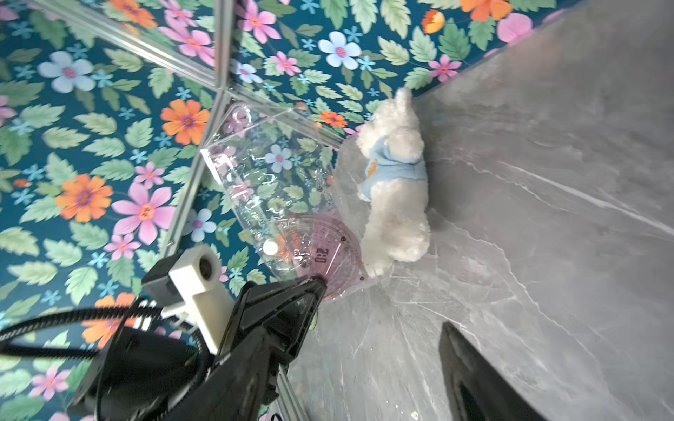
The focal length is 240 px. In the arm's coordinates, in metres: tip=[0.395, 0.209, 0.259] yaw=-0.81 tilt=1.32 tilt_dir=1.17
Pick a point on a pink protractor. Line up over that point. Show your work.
Pink protractor: at (325, 247)
Spot straight below the gripper: (589, 367)
Gap right in the picture ≈ -0.088 m
Gap up in the picture ≈ 0.083 m
Picture right, in the arm's axes = (cos(yaw), sin(yaw)) = (cos(-0.81), sin(-0.81)) = (0.689, -0.724)
Picture up, in the arm's axes = (-sin(yaw), cos(yaw)) = (0.724, 0.689)
Move = gap right · picture right + gap up · picture up = -0.088 · (0.689, -0.724) + 0.083 · (0.724, 0.689) = (-0.001, 0.121) m
Goal = tip + move = (0.395, 0.209) + (-0.001, 0.121) = (0.394, 0.330) m
Distance to move = √((-0.001)² + 0.121²) = 0.121 m
Lined up before moving (within 0.02 m)? 0.121 ≥ 0.02, so no
